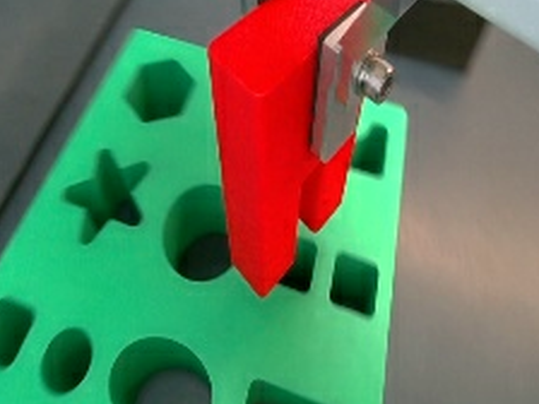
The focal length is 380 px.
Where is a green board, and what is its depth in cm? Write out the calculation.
Pixel: (102, 292)
Endpoints: (8, 248), (392, 281)
Size in the image = √((392 - 8)² + (281 - 248)²) = 385 px
Real size ≈ 23.4 cm
Distance from the camera = focal length · real size / size in the image = 380 · 23.4 / 385 = 23.1 cm
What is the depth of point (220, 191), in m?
0.257
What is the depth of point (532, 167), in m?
0.332
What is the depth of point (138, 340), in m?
0.208
